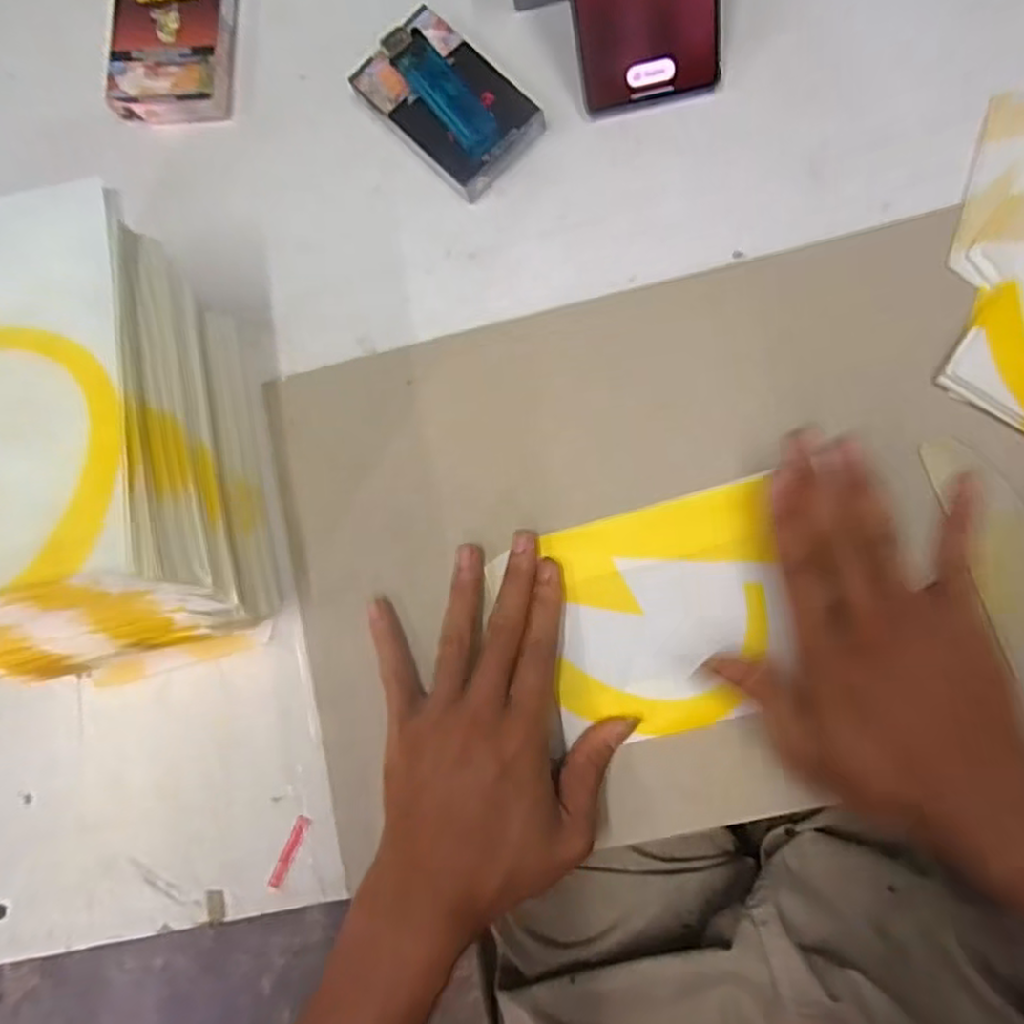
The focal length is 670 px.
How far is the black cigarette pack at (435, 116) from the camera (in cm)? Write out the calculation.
Endpoints: (381, 39), (513, 162)
True size ≈ 9.9 cm
Size in the image = √((513 − 381)² + (162 − 39)²) = 180 px
Depth = focal length × true size / size in the image = 670 × 9.9 / 180 = 36.9 cm
